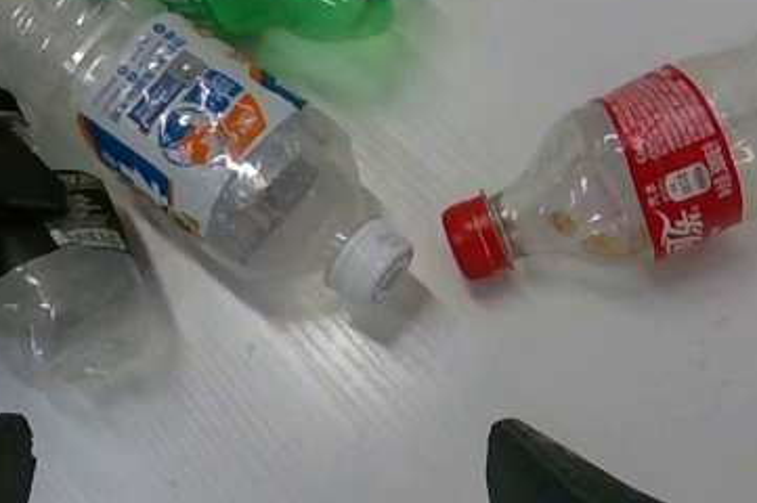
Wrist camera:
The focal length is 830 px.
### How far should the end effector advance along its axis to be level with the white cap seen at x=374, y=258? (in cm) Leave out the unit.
12.4

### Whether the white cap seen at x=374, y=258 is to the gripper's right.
Yes.

